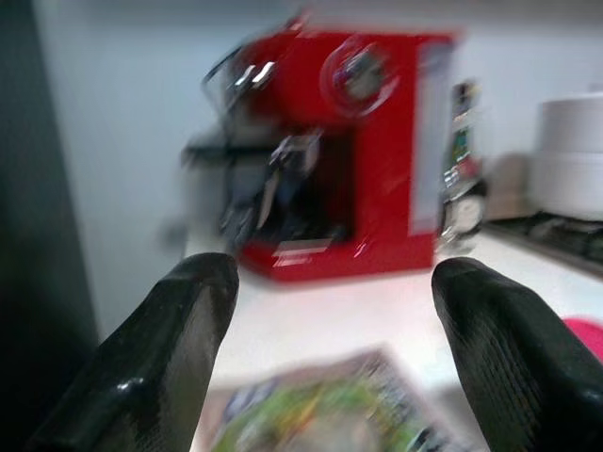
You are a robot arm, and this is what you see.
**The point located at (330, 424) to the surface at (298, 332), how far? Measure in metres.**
0.120 m

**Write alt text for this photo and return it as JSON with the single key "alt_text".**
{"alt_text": "Two black gripper fingers above a colourful packet on a white counter, with a red coffee machine, a bottle and a white pot behind."}

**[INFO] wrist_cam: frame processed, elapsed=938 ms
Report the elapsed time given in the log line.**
The elapsed time is 938 ms.

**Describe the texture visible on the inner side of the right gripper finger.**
It has a fine, ridged texture.

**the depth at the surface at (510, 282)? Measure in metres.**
0.076 m

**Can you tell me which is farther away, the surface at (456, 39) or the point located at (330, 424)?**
the surface at (456, 39)

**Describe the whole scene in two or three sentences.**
A blurry view of a white kitchen counter shows a red espresso-style coffee machine against a pale wall, with a glass bottle beside it and a white pot on a stovetop to the right. In the foreground, two dark gripper fingers frame a packet with a colourful picture that includes a lot of green. Part of a bright pink object shows at the right edge.

